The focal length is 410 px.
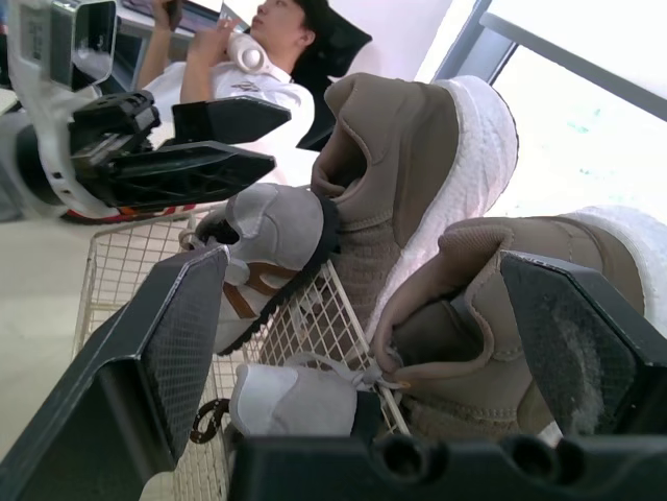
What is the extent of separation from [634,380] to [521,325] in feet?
0.105

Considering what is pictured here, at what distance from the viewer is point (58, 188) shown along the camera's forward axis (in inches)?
8.09

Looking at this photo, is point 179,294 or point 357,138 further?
point 357,138

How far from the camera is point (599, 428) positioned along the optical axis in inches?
2.68

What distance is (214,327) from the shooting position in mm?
96

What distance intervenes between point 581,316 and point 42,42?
229mm

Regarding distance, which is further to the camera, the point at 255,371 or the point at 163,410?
the point at 255,371

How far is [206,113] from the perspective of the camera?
25.1 centimetres

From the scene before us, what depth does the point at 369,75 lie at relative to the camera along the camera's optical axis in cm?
22.1

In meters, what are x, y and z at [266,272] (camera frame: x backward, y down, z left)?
(-0.234, 0.012, 0.040)

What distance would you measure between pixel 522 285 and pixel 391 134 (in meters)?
0.143

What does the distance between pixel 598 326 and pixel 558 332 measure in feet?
0.038

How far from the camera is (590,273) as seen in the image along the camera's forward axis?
0.079 m

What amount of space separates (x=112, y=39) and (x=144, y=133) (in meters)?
0.048

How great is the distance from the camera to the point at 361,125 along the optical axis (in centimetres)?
21.8

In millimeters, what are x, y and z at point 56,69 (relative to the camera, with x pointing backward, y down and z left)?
(-186, -84, 129)

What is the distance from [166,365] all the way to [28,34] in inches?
7.42

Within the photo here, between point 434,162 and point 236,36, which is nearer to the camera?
point 434,162

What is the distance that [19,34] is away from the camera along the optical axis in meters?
0.175

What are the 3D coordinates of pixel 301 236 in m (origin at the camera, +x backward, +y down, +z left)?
(-0.226, -0.008, 0.019)

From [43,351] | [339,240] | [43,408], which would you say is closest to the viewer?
[43,408]

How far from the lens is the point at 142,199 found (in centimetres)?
20.5

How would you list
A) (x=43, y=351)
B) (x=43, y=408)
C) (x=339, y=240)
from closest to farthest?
(x=43, y=408) → (x=339, y=240) → (x=43, y=351)
